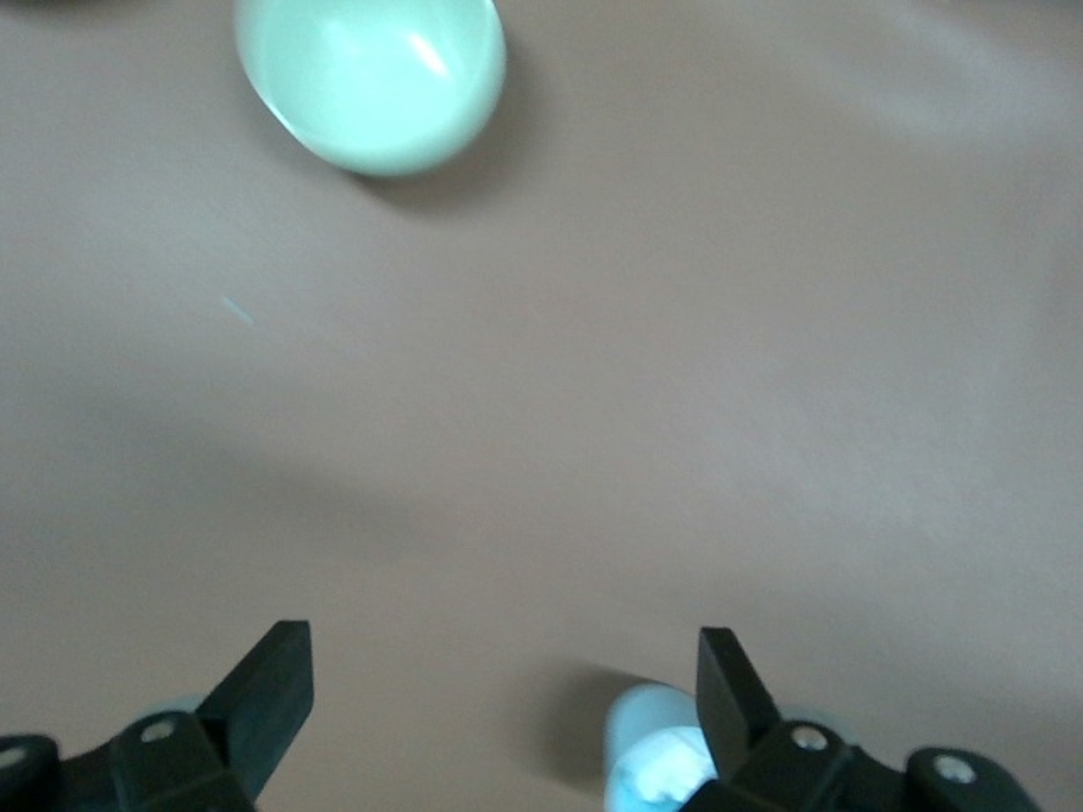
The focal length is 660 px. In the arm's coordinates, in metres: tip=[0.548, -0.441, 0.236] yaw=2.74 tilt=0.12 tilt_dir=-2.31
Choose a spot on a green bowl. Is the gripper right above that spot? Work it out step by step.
Green bowl: at (384, 85)
Spot straight below the gripper: (515, 526)
Gap right in the image ~ -0.073 m
Gap up in the image ~ 0.268 m
Image right, in the arm's axes = (cos(yaw), sin(yaw)) = (cos(2.74), sin(2.74)) = (-0.920, 0.391)
Image up, in the arm's axes = (-sin(yaw), cos(yaw)) = (-0.391, -0.920)
Move = gap right * image right + gap up * image up = -0.073 * (-0.920, 0.391) + 0.268 * (-0.391, -0.920) = (-0.038, -0.275) m
Goal = tip + move = (0.548, -0.441) + (-0.038, -0.275) = (0.510, -0.716) m
Length of the move = sqrt((-0.038)**2 + (-0.275)**2) = 0.278 m
Lined up (within 0.02 m)? 0.278 >= 0.02, so no
